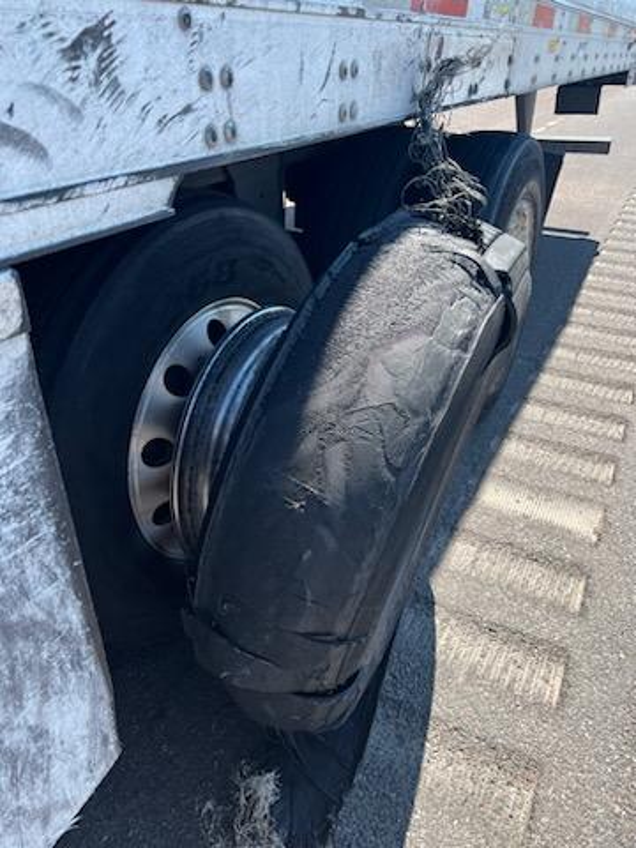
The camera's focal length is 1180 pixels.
the steel wheel rim near 168,417 depth (from camera) - 249 cm
the spot at pixel 359,301 distance from viewpoint - 231 cm
camera depth of the spot at pixel 82,654 - 203 cm
the spot at pixel 53,230 camera distance - 188 cm
estimated depth of the spot at pixel 232,327 - 253 cm
the spot at pixel 82,654 distance from the steel wheel rim near 168,417 - 63 cm
